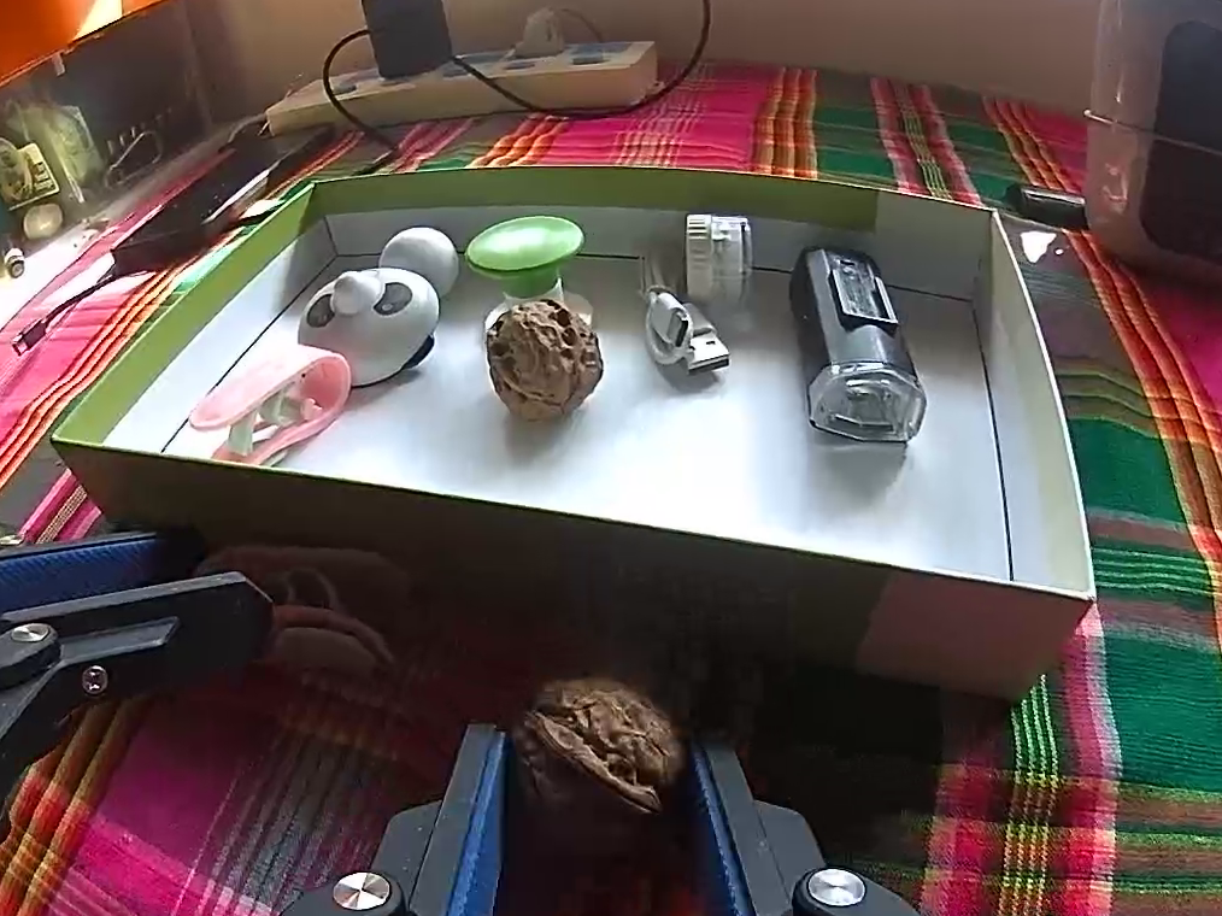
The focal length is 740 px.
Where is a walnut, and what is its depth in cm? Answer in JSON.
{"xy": [542, 354], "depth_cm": 17.2}
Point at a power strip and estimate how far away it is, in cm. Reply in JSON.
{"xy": [589, 72], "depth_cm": 34.8}
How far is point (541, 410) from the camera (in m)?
0.184
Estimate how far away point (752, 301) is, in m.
0.214
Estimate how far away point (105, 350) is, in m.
0.264
